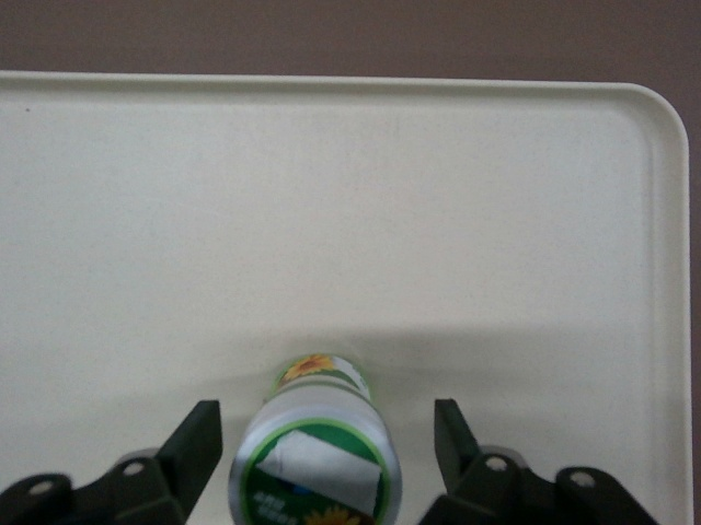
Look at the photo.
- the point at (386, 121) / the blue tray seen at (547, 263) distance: Not in the image.
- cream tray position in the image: (329, 219)
